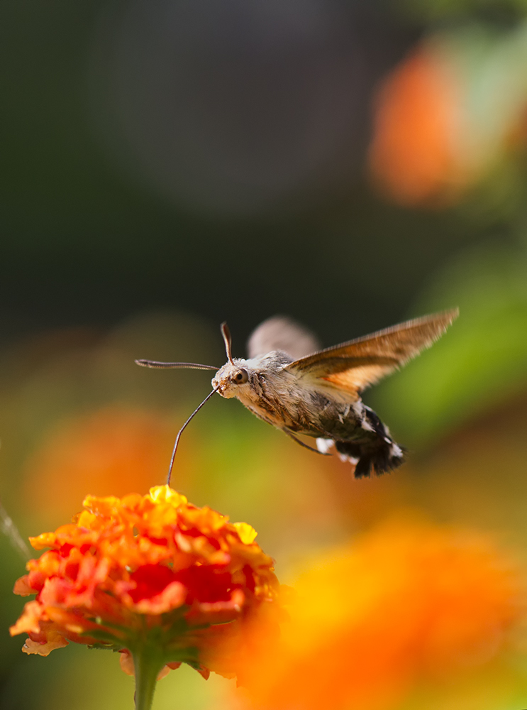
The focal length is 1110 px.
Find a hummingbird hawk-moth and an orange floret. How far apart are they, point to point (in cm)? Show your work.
Hummingbird hawk-moth: pixel (320, 385), depth: about 16.2 cm
Orange floret: pixel (149, 581), depth: about 13.0 cm
Offset across the image: about 3.1 cm
Depth offset = 16.2 - 13.0 = 3.2 cm
Distance = sqrt(offset across the image^2 + depth offset^2) = sqrt(3.1^2 + 3.2^2) = 4.5 cm
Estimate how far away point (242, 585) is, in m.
0.134
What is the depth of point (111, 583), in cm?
13.0
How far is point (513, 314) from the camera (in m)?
0.207
